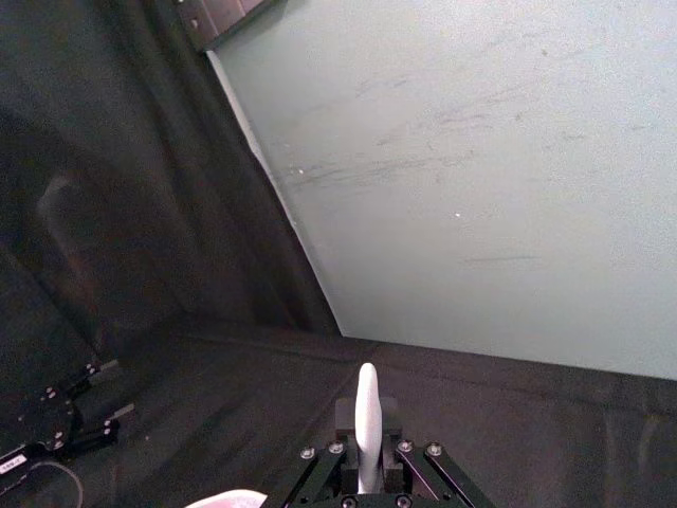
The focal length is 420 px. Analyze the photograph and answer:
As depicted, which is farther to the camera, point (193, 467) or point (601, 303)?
point (601, 303)

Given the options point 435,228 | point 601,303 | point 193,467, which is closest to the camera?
point 193,467

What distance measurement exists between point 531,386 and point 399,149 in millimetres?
473

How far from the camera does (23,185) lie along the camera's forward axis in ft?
2.487

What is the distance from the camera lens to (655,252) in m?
0.580

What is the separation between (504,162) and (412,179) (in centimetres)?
16.5

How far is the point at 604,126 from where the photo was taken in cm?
53.9

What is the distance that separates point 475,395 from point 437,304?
476 mm

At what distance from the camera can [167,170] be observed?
88.3 centimetres

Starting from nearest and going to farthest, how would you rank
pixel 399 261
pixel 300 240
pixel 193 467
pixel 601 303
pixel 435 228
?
pixel 193 467
pixel 601 303
pixel 435 228
pixel 399 261
pixel 300 240

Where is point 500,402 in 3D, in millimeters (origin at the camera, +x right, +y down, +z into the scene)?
(148, 134, 376)

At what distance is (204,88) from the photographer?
86.9 centimetres

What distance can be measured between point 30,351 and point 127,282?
0.692 feet

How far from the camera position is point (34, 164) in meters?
0.765

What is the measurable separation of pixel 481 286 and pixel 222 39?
0.697m

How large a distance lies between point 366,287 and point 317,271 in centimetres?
14.4

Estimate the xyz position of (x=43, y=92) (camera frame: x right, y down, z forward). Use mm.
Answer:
(-541, -299, 759)

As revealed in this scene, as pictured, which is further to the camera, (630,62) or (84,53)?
(84,53)

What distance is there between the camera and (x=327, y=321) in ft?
3.481

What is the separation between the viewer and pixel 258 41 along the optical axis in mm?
791

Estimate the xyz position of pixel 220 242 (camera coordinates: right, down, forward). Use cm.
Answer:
(-27.0, -2.7, 95.9)

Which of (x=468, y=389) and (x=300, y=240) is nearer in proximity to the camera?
(x=468, y=389)

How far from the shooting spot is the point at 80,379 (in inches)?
18.24
